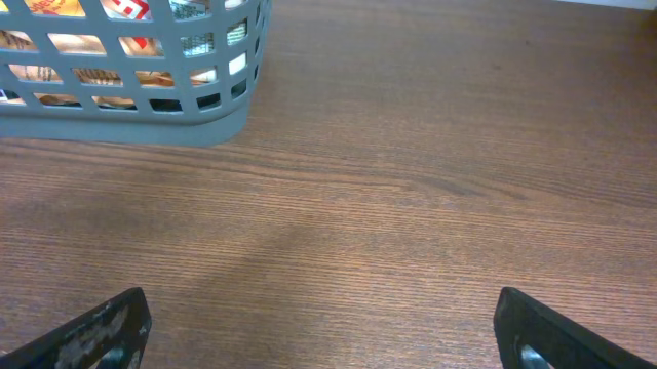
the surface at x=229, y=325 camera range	193 mm
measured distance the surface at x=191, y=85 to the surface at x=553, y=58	440 mm
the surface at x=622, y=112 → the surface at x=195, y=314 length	461 mm
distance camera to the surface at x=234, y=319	196 mm
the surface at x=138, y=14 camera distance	204 mm
